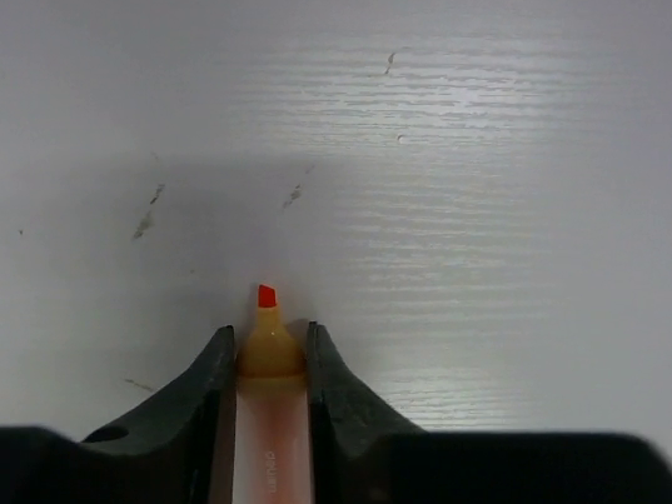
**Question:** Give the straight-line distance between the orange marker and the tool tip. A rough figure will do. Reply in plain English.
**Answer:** 1 cm away.

